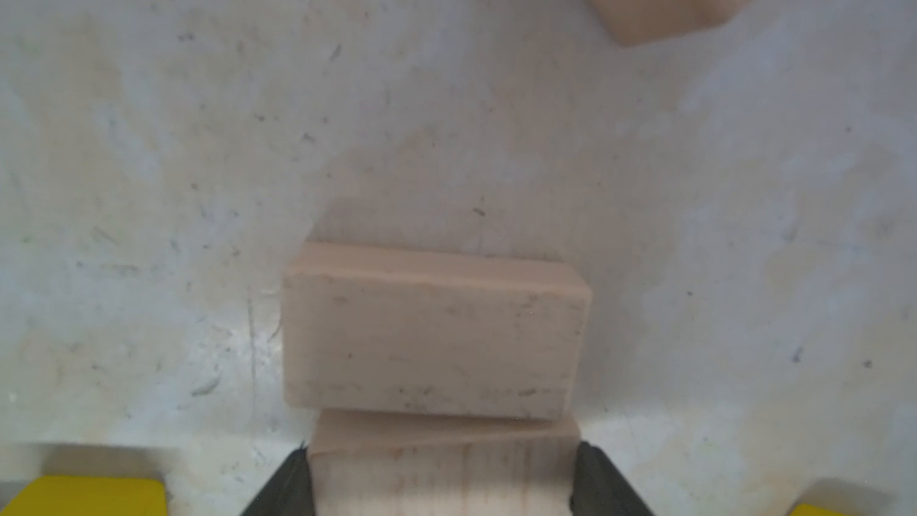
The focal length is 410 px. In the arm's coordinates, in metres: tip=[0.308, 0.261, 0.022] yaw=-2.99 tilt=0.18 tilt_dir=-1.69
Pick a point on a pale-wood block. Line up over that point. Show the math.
Pale-wood block: pixel (442, 493)
Going straight down, the gripper lands at: (452, 446)
Error right in the image: about -0.002 m
Error up in the image: about -0.002 m
Image right, in the arm's axes = (cos(yaw), sin(yaw)) = (cos(-2.99), sin(-2.99)) = (-0.989, -0.151)
Image up, in the arm's axes = (-sin(yaw), cos(yaw)) = (0.151, -0.989)
Move = error right * image right + error up * image up = -0.002 * (-0.989, -0.151) + (-0.002) * (0.151, -0.989) = (0.002, 0.002) m
Goal = tip + move = (0.308, 0.261) + (0.002, 0.002) = (0.310, 0.263) m
Length of the move = sqrt(0.002^2 + 0.002^2) = 0.003 m
Lined up before moving (within 0.02 m)? 0.003 < 0.02, so yes
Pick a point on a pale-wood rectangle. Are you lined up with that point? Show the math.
Pale-wood rectangle: pixel (436, 336)
Going straight down, the gripper lands at: (452, 446)
Error right in the image: about -0.003 m
Error up in the image: about 0.032 m
Image right, in the arm's axes = (cos(yaw), sin(yaw)) = (cos(-2.99), sin(-2.99)) = (-0.989, -0.151)
Image up, in the arm's axes = (-sin(yaw), cos(yaw)) = (0.151, -0.989)
Move = error right * image right + error up * image up = -0.003 * (-0.989, -0.151) + 0.032 * (0.151, -0.989) = (0.008, -0.031) m
Goal = tip + move = (0.308, 0.261) + (0.008, -0.031) = (0.316, 0.230) m
Length of the move = sqrt(0.008^2 + (-0.031)^2) = 0.032 m
Lined up (within 0.02 m)? 0.032 >= 0.02, so no
